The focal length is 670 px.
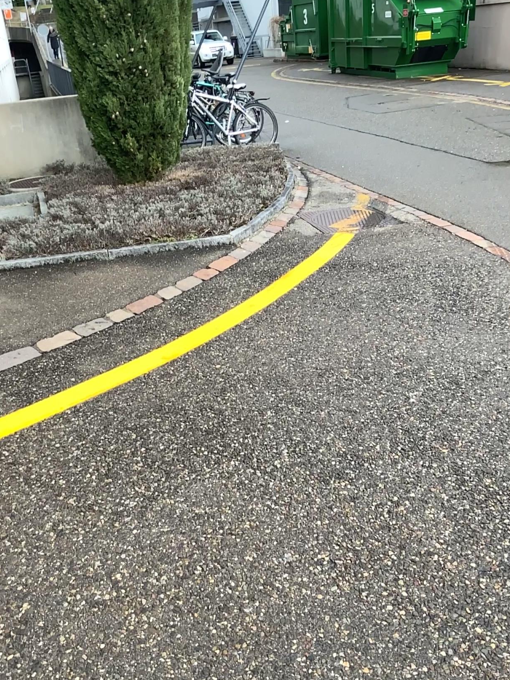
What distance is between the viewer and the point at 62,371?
3.28 m

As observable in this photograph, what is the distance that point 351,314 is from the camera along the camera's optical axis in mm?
3784

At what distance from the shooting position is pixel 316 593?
1.92 meters

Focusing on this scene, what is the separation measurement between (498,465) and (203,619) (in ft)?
4.07

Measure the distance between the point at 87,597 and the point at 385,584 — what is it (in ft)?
2.87

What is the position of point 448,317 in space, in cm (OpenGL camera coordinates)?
(107, 12, -370)

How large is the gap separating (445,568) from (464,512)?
0.28 meters

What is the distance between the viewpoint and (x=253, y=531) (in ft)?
7.17

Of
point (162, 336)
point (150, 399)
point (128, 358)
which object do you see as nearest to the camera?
point (150, 399)

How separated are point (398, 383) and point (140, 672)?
5.81 feet

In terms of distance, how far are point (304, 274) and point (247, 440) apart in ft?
6.24

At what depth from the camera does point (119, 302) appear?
4083mm

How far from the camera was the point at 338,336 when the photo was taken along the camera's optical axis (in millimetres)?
3527

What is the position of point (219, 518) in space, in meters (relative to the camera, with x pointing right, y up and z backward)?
(-0.12, -0.61, -2.25)

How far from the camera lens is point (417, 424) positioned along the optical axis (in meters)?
2.73

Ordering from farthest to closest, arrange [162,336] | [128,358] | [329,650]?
[162,336] > [128,358] > [329,650]

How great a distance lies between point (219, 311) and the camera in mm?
3900

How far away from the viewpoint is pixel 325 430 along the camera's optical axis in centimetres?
272

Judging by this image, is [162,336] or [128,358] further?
[162,336]

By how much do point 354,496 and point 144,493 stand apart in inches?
29.6

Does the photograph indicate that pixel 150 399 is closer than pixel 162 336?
Yes

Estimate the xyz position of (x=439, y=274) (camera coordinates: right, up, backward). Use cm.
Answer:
(119, 43, -432)
